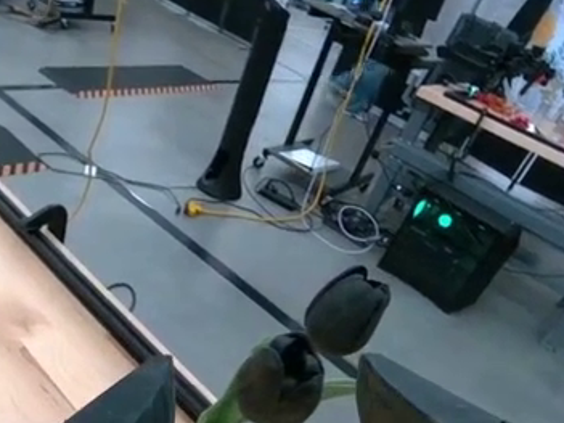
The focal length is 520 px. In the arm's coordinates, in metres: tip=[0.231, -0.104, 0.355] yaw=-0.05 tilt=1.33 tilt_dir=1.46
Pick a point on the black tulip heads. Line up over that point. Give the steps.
Black tulip heads: pixel (283, 385)
Spot straight below the gripper: below the picture
Offset right in the picture ≈ 0.028 m
Offset up in the picture ≈ 0.057 m
Picture right, in the arm's axes = (cos(yaw), sin(yaw)) = (cos(-0.05), sin(-0.05)) = (0.999, -0.050)
Picture up, in the arm's axes = (-sin(yaw), cos(yaw)) = (0.050, 0.999)
Move = offset right * picture right + offset up * picture up = 0.028 * (0.999, -0.050) + 0.057 * (0.050, 0.999) = (0.031, 0.056) m
New position = tip + move = (0.231, -0.104) + (0.031, 0.056) = (0.262, -0.048) m
Length of the move = sqrt(0.031^2 + 0.056^2) = 0.064 m
Lined up already (within 0.02 m)? 0.064 >= 0.02, so no
